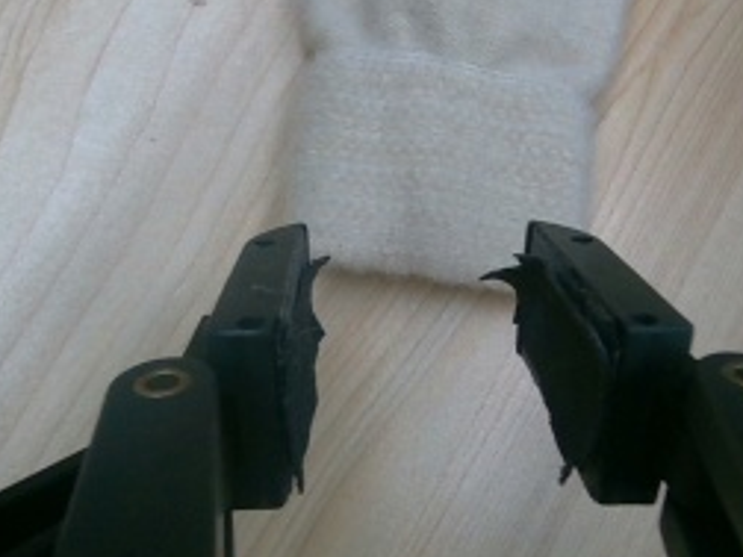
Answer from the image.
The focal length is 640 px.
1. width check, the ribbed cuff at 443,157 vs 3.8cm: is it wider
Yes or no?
Yes.
